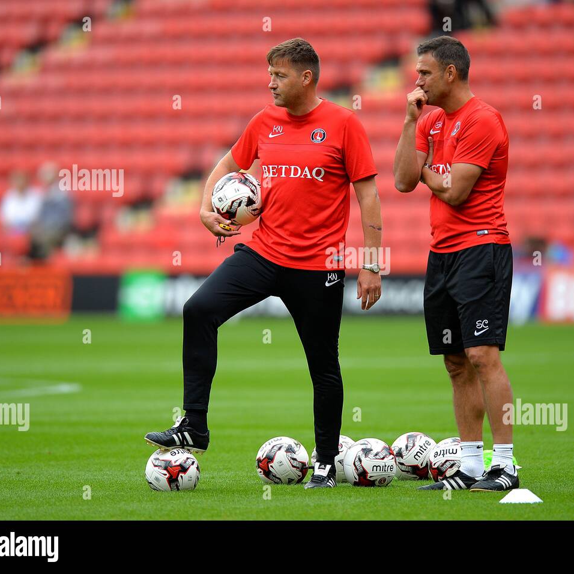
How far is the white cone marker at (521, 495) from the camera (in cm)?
695.7
